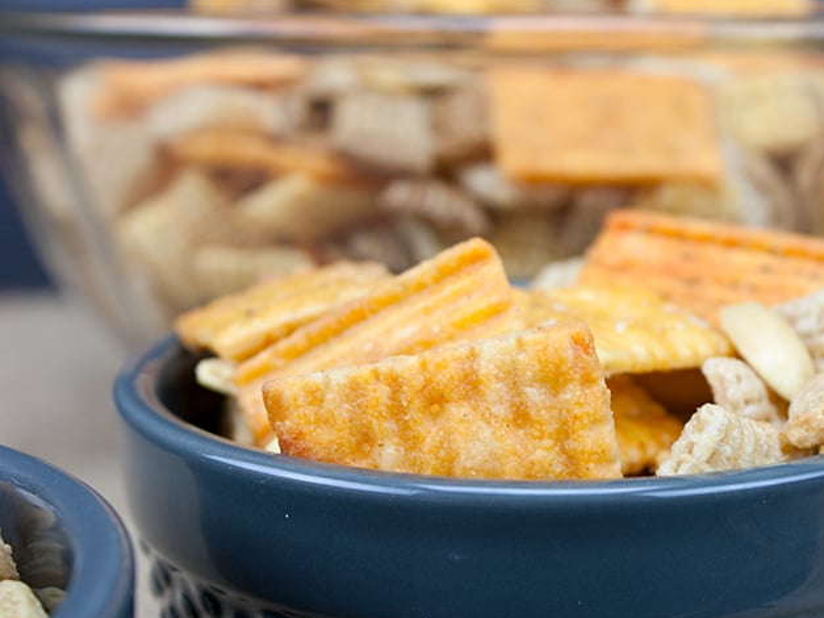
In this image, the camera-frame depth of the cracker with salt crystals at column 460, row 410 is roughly 25.3 cm.
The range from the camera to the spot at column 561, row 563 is 24.5 cm.
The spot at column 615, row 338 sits 27.1 cm from the camera.
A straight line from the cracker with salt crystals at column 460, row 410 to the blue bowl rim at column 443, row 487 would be 1.4 cm long.
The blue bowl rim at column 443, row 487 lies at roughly 24.2 cm from the camera.
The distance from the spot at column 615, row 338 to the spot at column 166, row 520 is 5.8 cm.
